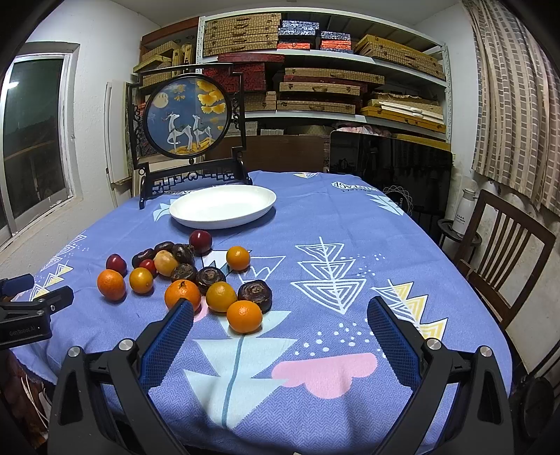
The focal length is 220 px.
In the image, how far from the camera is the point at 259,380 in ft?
0.505

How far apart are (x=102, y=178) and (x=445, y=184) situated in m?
2.541

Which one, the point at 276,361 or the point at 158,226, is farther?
the point at 158,226

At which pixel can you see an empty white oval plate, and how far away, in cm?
[222, 205], 54.3 cm

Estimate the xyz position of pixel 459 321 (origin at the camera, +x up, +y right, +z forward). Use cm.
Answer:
(-10.5, 22.4, 18.8)

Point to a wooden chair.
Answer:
(504, 245)

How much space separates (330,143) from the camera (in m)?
1.249

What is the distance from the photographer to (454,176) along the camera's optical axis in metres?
1.202

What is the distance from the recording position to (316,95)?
1.210 metres

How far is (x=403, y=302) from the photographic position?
0.236 metres

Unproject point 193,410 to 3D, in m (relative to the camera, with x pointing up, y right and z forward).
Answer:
(-0.135, -0.070, 0.118)

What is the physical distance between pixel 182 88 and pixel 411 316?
0.822 metres

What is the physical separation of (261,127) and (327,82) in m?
0.584

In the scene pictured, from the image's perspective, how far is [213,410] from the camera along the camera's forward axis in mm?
121

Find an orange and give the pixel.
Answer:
(182, 295)

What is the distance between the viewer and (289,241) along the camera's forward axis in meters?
0.391

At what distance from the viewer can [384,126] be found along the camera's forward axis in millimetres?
1294

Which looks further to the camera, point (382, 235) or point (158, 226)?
point (158, 226)

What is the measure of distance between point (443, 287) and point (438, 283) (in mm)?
11

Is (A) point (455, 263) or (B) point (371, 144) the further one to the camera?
(B) point (371, 144)
